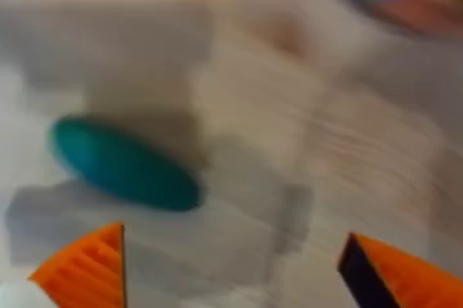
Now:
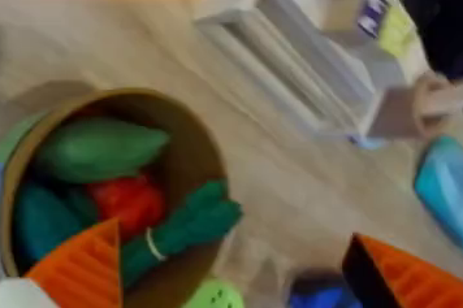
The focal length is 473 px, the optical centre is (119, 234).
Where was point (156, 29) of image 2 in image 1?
out of view
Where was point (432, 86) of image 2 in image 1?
out of view
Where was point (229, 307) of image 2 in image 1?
out of view
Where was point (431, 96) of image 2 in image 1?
out of view
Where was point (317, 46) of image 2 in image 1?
out of view
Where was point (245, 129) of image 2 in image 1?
out of view
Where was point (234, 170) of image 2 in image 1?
out of view
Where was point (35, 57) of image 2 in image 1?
out of view
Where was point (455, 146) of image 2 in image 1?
out of view
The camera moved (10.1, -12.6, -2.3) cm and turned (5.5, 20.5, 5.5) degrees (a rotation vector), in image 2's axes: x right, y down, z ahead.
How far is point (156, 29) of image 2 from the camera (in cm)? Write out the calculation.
Match in image 1: out of view, so can't triangulate
Estimated depth ~ 34.5 cm
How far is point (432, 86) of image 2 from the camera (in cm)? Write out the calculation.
Match in image 1: out of view, so can't triangulate
Estimated depth ~ 42.7 cm
